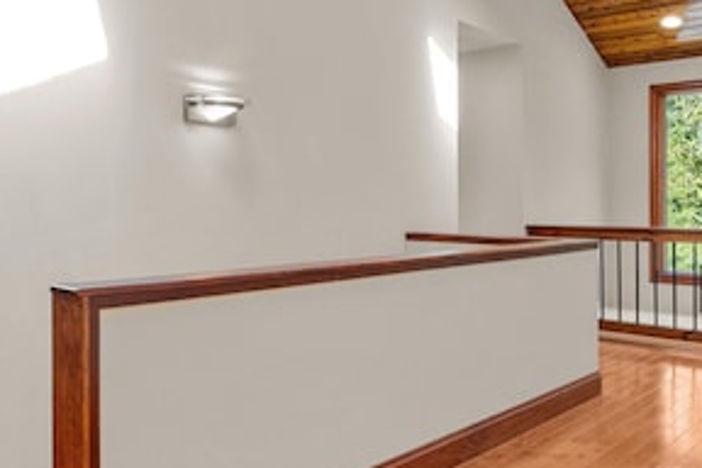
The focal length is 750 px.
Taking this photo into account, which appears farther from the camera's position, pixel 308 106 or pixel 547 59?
pixel 547 59

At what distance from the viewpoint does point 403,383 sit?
114 inches

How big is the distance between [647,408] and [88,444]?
3.24 m

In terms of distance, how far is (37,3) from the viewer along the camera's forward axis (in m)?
2.80

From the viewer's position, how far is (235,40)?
380 cm

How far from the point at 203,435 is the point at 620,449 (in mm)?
2107

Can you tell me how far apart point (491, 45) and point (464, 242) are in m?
2.30

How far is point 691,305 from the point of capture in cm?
781

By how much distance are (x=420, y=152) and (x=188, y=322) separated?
3.32 meters

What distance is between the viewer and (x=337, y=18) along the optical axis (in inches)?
176

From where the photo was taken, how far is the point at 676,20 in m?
6.98

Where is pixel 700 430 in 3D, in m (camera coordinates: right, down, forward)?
(1.55, 0.90, 3.83)

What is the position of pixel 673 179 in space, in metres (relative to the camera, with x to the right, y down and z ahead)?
(2.95, -0.53, 7.81)

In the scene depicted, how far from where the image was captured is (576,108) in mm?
7308

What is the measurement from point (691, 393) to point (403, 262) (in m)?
2.46

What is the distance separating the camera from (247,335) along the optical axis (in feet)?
7.22

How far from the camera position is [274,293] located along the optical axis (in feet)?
7.49

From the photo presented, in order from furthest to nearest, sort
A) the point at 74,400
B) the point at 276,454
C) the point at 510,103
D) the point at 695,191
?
the point at 695,191 > the point at 510,103 > the point at 276,454 > the point at 74,400

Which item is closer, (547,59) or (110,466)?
(110,466)

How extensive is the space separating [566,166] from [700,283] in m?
1.75

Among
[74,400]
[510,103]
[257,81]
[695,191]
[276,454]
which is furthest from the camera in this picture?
[695,191]

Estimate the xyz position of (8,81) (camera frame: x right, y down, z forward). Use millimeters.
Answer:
(-1325, -592, 2690)

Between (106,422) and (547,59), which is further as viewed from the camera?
(547,59)
